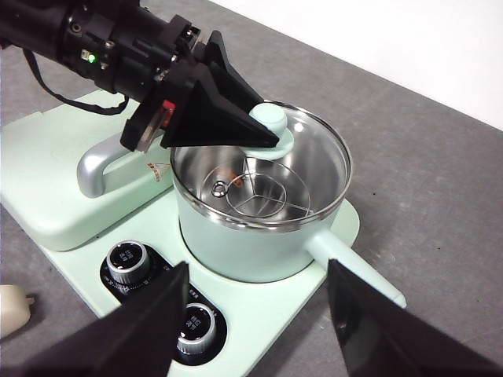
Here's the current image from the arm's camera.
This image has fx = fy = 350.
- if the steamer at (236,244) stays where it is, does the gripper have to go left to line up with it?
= yes
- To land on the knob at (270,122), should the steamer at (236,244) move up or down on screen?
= up
